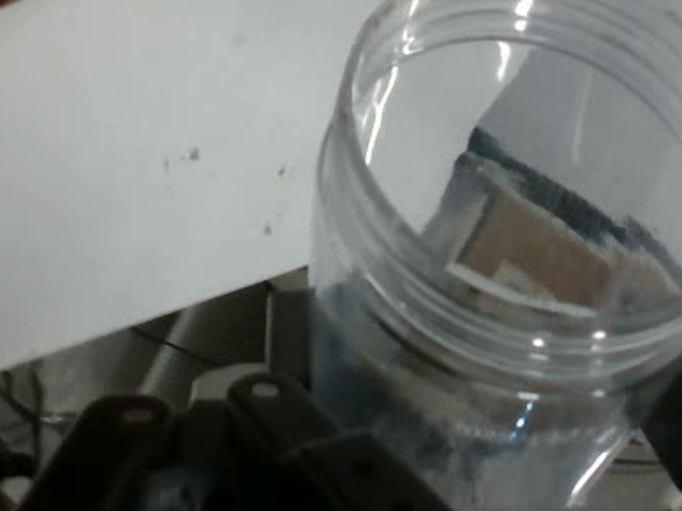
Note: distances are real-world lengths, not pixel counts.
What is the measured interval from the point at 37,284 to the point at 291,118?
0.170 m

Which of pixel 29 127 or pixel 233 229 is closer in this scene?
pixel 29 127

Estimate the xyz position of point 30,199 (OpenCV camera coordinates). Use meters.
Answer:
(-0.120, -0.022, 0.409)

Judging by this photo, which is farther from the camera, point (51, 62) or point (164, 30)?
point (164, 30)

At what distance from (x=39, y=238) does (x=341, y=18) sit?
0.196 metres

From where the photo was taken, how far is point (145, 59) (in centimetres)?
41.7

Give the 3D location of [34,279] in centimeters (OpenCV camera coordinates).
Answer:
(-12.9, 1.0, 44.5)

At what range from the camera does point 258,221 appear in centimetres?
59.9

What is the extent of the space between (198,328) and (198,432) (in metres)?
1.345

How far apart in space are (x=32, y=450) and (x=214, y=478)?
681 mm

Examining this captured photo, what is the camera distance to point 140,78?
0.421 metres

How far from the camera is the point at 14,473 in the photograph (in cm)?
73.7

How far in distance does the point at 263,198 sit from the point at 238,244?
0.100ft

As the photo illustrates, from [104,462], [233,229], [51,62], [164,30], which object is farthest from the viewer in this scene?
[233,229]

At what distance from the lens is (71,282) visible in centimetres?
47.1

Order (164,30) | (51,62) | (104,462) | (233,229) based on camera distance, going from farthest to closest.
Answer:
(233,229), (164,30), (51,62), (104,462)

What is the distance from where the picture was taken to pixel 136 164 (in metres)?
0.457

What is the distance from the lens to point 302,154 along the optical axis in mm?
593

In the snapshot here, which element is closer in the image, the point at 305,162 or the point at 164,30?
the point at 164,30

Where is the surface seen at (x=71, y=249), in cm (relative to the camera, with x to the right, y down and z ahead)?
(-11.6, -0.3, 45.4)

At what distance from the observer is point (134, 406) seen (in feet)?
0.468

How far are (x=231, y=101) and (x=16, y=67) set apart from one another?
147 millimetres

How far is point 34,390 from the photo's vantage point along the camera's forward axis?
1612 millimetres
